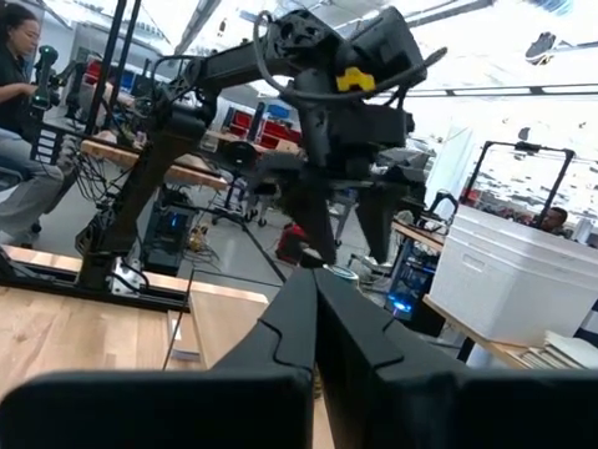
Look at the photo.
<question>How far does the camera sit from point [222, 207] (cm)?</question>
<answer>about 482.5 cm</answer>
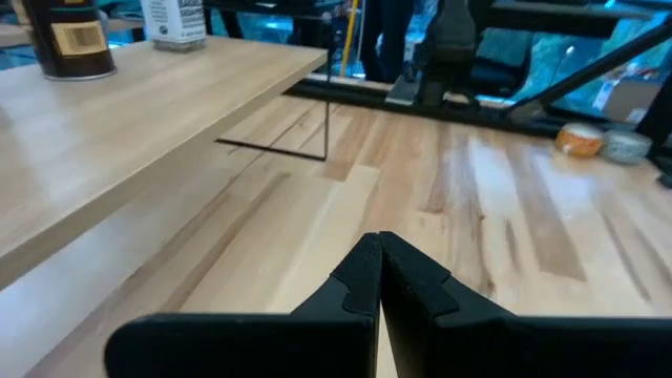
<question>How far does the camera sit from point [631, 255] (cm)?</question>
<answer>about 36.6 cm</answer>
